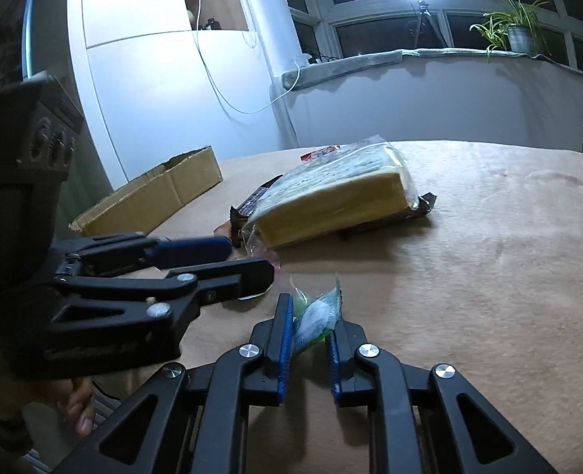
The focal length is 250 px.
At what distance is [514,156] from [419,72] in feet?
1.684

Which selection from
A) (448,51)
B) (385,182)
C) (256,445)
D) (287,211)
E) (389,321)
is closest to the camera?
(256,445)

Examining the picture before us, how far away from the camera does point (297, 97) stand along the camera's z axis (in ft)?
2.594

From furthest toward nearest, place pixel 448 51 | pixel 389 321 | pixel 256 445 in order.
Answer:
pixel 448 51
pixel 389 321
pixel 256 445

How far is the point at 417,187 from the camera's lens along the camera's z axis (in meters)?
0.219

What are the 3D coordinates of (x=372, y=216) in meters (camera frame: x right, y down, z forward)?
(0.049, -0.013, 0.148)

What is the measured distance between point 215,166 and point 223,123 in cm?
31.2

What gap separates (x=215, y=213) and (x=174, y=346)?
0.785 feet

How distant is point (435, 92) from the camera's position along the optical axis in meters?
0.566

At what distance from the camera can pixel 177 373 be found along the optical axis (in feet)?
0.212

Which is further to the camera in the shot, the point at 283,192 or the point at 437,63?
the point at 437,63

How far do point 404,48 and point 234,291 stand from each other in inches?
63.13

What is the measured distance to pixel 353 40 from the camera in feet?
3.759

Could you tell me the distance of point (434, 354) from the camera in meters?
0.088

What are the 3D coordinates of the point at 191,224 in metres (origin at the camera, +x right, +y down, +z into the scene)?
(-0.121, -0.016, 0.288)

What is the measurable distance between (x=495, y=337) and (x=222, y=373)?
0.115m

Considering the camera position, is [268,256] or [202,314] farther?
[268,256]

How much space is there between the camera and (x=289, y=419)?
3.31 inches

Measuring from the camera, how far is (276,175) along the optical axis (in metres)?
0.356

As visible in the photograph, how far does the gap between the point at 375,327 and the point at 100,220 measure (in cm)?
31.6

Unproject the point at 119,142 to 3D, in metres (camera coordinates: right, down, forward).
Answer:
(-0.347, -0.187, 0.392)

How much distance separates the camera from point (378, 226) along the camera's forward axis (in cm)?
17.7

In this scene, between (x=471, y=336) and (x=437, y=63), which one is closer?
(x=471, y=336)
